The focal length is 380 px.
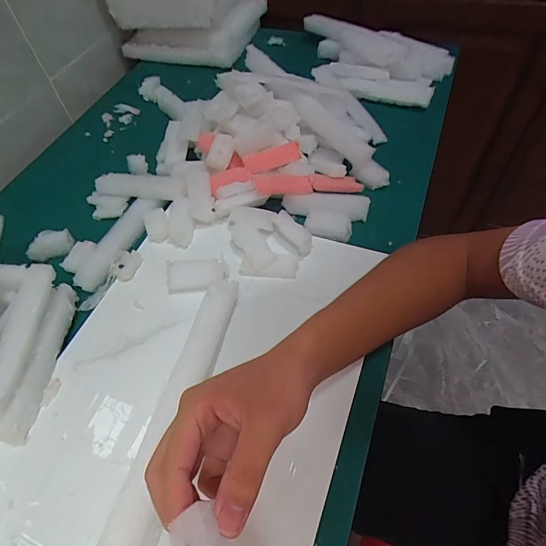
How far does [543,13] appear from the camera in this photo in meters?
0.649

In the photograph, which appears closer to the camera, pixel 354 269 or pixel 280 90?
pixel 354 269

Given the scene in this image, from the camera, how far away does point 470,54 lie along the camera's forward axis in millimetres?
669

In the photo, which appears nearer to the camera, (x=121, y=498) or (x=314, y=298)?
(x=121, y=498)

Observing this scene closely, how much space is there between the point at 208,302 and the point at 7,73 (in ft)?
1.576

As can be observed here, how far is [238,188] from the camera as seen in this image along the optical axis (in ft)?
1.563

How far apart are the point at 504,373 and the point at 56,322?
1.121m

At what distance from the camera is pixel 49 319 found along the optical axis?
0.395 meters

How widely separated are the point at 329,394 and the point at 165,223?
0.288 metres

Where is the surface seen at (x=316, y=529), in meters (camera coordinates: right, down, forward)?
(0.036, 0.208, 0.310)

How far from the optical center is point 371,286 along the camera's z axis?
0.344 m

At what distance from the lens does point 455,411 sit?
1017 millimetres

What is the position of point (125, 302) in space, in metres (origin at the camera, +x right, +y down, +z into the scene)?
(-0.168, 0.034, 0.436)

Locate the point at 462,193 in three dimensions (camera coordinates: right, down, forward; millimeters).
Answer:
(499, -208, 1009)

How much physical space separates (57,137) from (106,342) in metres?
0.421

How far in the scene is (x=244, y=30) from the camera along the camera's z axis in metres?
0.741

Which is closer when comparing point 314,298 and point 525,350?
point 314,298

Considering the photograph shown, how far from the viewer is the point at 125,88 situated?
666 mm

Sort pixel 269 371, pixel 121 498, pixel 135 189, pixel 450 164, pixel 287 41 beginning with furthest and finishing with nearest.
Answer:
pixel 450 164 → pixel 287 41 → pixel 135 189 → pixel 121 498 → pixel 269 371

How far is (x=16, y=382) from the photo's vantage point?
0.353m

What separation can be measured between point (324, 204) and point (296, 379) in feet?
0.921

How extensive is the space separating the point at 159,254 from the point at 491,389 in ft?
3.269

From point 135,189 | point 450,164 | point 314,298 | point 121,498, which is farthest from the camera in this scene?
point 450,164
